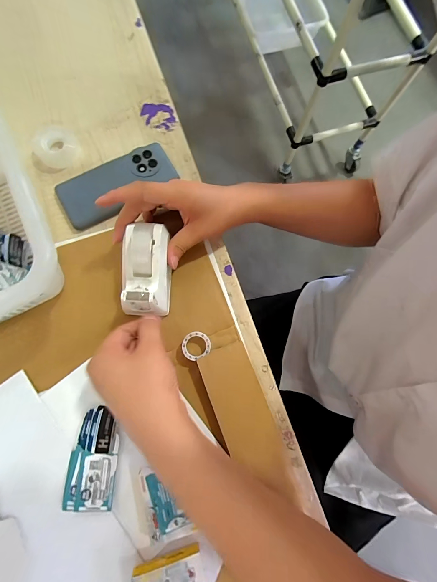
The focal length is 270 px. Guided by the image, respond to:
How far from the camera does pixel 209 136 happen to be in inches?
47.50

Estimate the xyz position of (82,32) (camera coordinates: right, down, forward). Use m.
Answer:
(-0.231, -0.439, 0.452)

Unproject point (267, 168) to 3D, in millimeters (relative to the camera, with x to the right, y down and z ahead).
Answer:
(230, -582, 1256)

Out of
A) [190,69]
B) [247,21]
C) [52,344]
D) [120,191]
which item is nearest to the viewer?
[120,191]

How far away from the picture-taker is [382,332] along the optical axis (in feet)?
1.045

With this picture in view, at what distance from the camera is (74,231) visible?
1.214ft

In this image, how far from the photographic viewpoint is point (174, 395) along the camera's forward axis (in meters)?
0.233

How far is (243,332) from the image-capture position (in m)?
0.352

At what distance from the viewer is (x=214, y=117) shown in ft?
4.081

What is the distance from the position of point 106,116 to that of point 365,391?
0.553 meters

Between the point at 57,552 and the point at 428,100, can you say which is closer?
the point at 57,552

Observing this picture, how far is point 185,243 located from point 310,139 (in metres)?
0.936

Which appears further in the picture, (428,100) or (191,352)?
(428,100)

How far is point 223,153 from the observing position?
121.8 cm

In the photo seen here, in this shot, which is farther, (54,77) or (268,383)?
(54,77)

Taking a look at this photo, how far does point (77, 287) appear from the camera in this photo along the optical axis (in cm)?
35.0

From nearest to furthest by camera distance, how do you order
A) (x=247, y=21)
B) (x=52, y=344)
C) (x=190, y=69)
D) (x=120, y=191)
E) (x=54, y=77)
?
(x=120, y=191) < (x=52, y=344) < (x=54, y=77) < (x=247, y=21) < (x=190, y=69)

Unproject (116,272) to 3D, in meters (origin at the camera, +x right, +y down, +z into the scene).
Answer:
(-0.137, -0.026, 0.357)

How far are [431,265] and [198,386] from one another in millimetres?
280

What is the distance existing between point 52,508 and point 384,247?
483 millimetres

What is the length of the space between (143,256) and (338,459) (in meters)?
0.460

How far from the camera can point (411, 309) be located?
273 millimetres

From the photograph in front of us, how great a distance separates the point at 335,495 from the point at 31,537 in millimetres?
451
